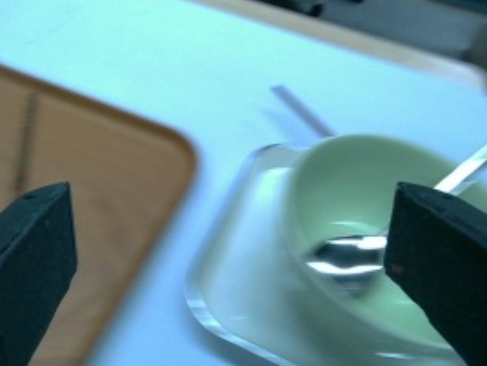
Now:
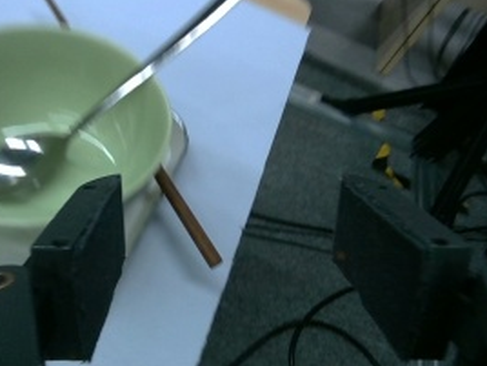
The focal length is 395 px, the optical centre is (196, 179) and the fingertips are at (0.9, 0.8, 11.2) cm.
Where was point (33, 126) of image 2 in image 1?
[349, 224]
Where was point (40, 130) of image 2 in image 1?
[356, 229]
